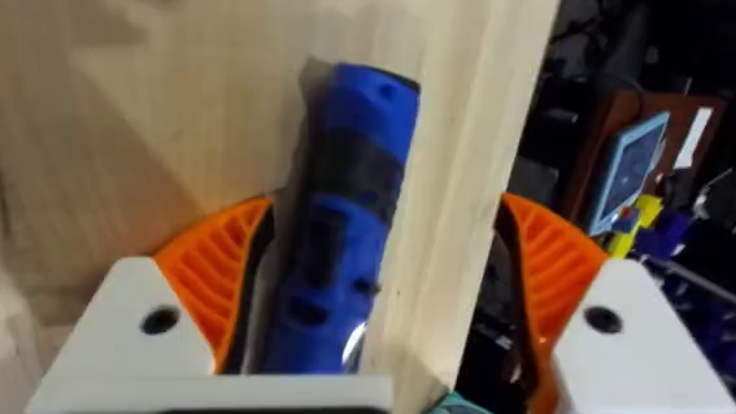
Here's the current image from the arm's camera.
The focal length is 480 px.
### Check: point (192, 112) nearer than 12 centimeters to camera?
no

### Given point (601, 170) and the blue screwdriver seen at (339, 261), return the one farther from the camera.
Point (601, 170) is the farther one.

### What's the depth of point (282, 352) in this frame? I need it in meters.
I'd say 0.219 meters.

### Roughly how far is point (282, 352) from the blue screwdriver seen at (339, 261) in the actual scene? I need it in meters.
Somewhere around 0.057 meters.

